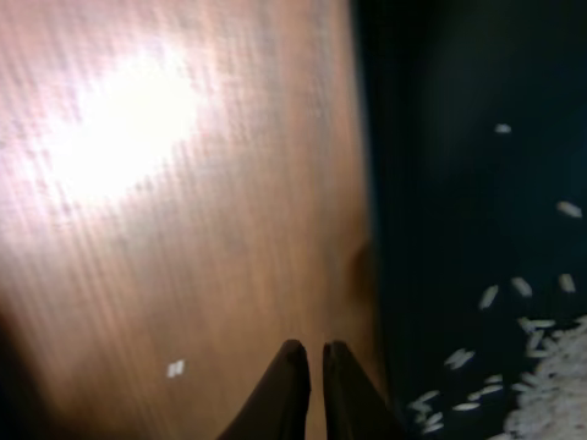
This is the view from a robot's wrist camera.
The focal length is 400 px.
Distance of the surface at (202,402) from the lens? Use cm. Close to 13.8 centimeters.
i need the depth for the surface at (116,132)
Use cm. About 10.1 centimeters.
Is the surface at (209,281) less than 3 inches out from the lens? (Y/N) N
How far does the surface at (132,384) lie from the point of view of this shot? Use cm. The depth is 13.7 centimeters.
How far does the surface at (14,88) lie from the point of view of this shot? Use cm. About 9.9 centimeters from the camera.
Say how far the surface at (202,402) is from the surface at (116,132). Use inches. Just about 3.7 inches.
